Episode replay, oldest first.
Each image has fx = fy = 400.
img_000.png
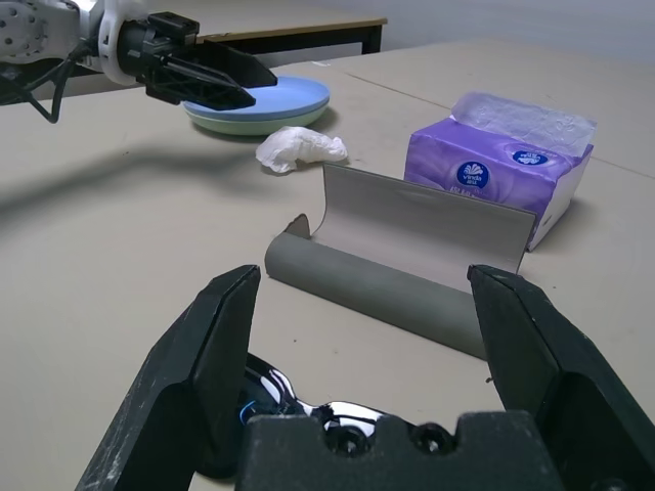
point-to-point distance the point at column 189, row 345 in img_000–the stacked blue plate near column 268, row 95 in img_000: 22.5 inches.
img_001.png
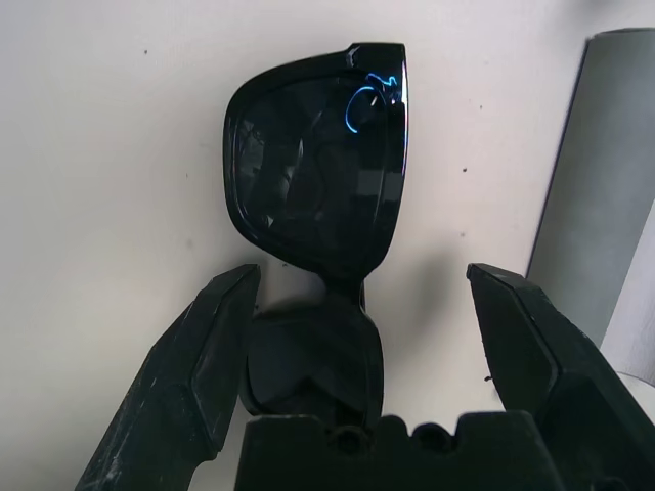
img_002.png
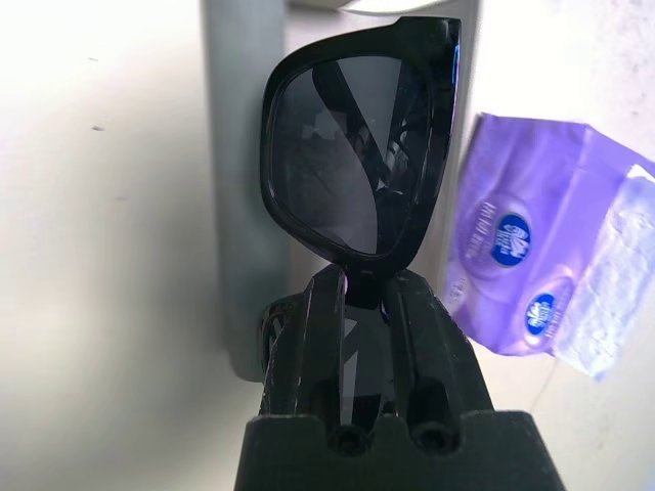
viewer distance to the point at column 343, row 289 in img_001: 5.3 inches.
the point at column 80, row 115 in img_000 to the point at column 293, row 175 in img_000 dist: 13.3 inches.
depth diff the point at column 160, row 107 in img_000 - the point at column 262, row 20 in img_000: -29.9 inches.
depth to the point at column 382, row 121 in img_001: 4.5 inches.
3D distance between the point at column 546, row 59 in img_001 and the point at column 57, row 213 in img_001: 6.8 inches.
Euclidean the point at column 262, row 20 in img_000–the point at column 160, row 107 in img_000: 36.9 inches.
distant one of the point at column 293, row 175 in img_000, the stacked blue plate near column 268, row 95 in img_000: The stacked blue plate near column 268, row 95 in img_000.
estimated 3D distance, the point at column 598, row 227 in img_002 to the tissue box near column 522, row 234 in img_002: 1.8 inches.
